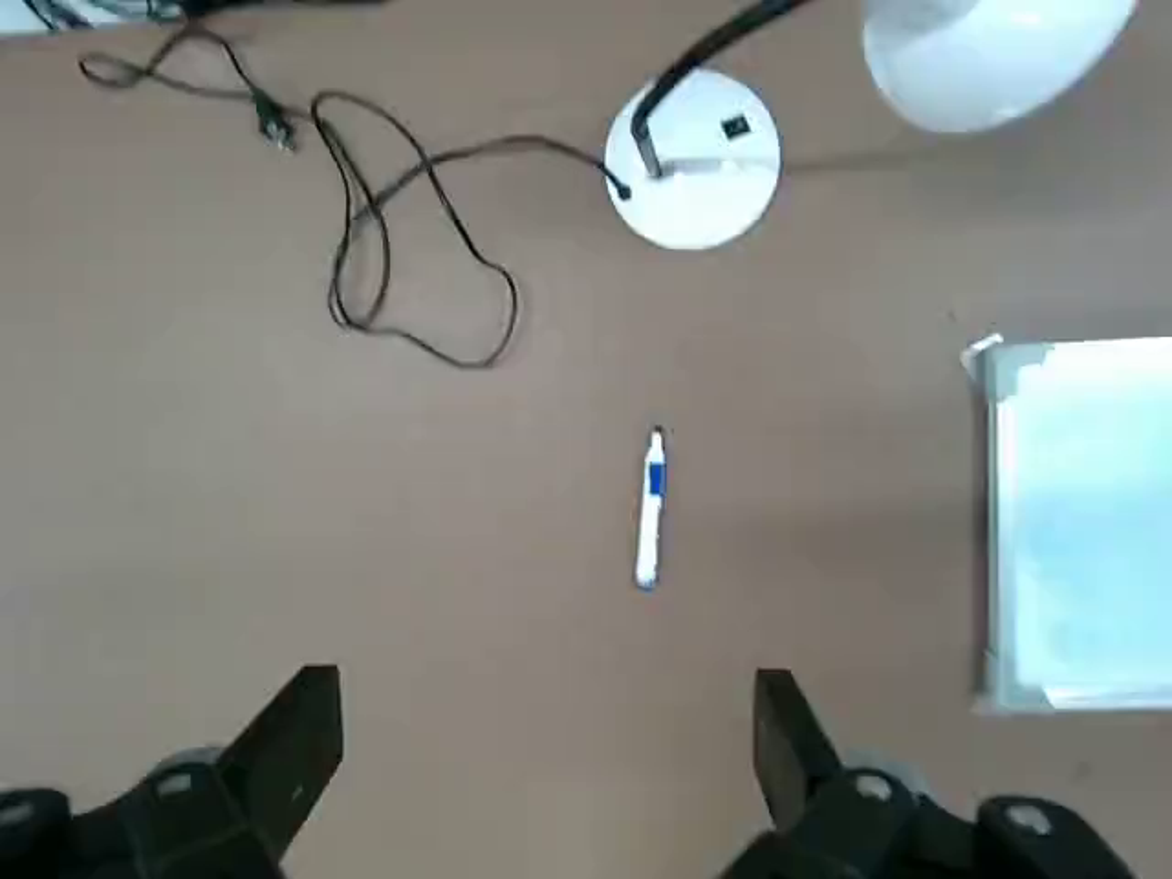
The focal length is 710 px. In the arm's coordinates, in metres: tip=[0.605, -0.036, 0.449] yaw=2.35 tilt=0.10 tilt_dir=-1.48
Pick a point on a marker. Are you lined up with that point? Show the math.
Marker: at (656, 456)
Where the gripper would land: (628, 474)
Gap right in the picture ≈ 0.024 m
Gap up in the picture ≈ 0.016 m
Picture right, in the arm's axes = (cos(yaw), sin(yaw)) = (cos(2.35), sin(2.35)) = (-0.703, 0.711)
Picture up, in the arm's axes = (-sin(yaw), cos(yaw)) = (-0.711, -0.703)
Move = gap right × picture right + gap up × picture up = 0.024 × (-0.703, 0.711) + 0.016 × (-0.711, -0.703) = (-0.028, 0.006) m
New position = tip + move = (0.605, -0.036) + (-0.028, 0.006) = (0.577, -0.030) m
Length of the move = √((-0.028)² + 0.006²) = 0.029 m
Lined up (within 0.02 m)? 0.029 ≥ 0.02, so no
